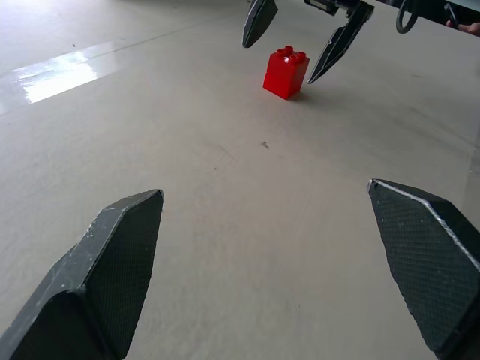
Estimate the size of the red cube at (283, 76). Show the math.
Real size ≈ 4.8 cm
Edges: (278, 95), (293, 48)
Size in the image = sqrt((293 - 278)^2 + (95 - 48)^2) = 49 px
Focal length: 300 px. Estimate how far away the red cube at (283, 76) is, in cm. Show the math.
Distance = focal length * real size / size in the image = 300 * 4.8 / 49 = 29.4 cm
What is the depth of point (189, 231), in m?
0.18
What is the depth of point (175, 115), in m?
0.25
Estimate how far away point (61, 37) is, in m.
0.32
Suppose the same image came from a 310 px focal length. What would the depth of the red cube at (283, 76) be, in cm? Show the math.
Distance = focal length * real size / size in the image = 310 * 4.8 / 49 = 30.4 cm
